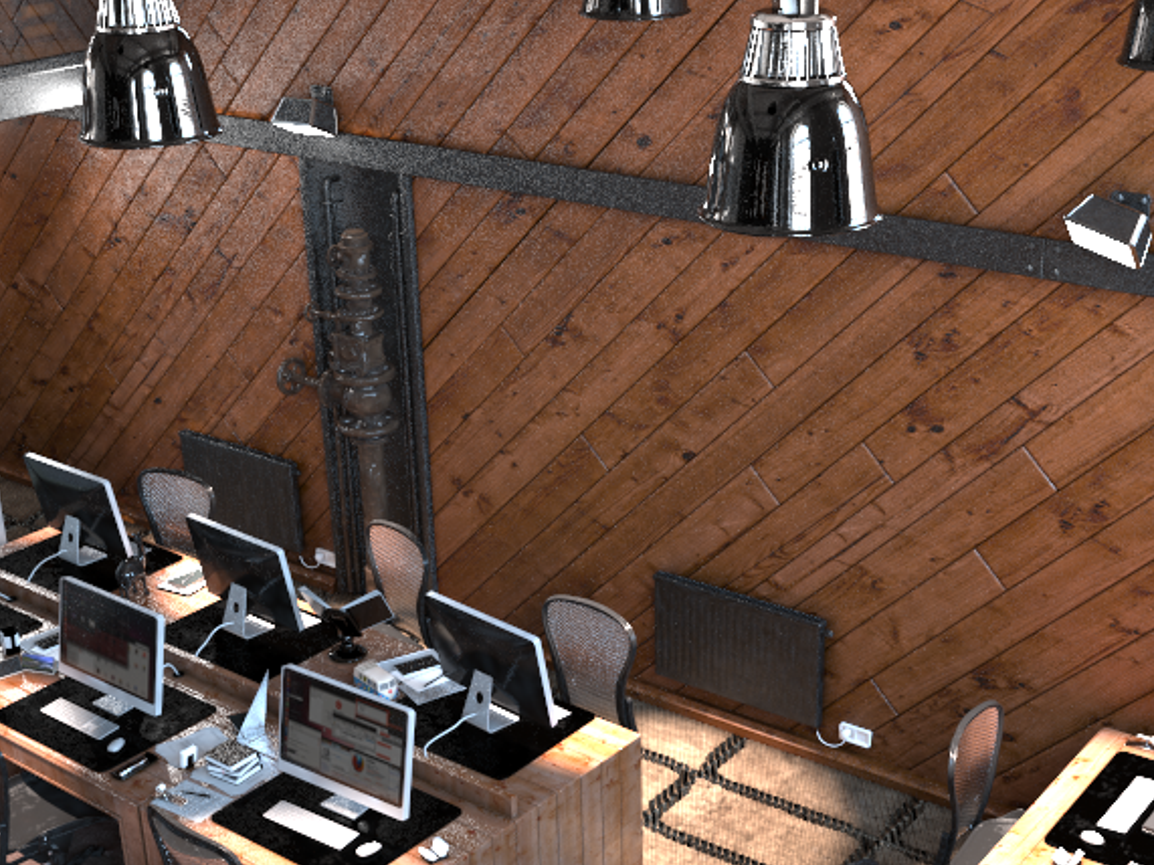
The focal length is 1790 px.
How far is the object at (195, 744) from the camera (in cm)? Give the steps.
Edge pixels: (164, 760), (223, 732)
Actual size ≈ 29.6 cm
Size in pixels = √((223 − 164)² + (760 − 732)²) = 65 px
Distance = focal length × actual size ÷ size in pixels = 1790 × 29.6 ÷ 65 = 815.1 cm
